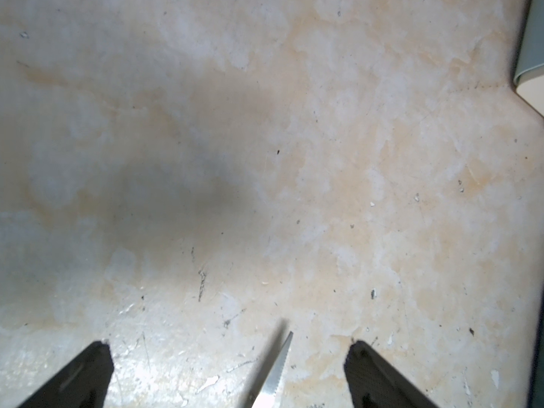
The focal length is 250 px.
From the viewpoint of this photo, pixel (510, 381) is 0.27 meters away.
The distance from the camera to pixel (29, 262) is 0.10 meters.
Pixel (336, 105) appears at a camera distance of 0.18 meters.
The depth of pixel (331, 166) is 0.18 meters.
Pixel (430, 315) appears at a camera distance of 0.22 meters.
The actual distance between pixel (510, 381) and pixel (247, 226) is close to 0.31 meters.
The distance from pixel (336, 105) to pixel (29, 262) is 0.20 meters.
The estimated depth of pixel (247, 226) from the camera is 0.15 meters.
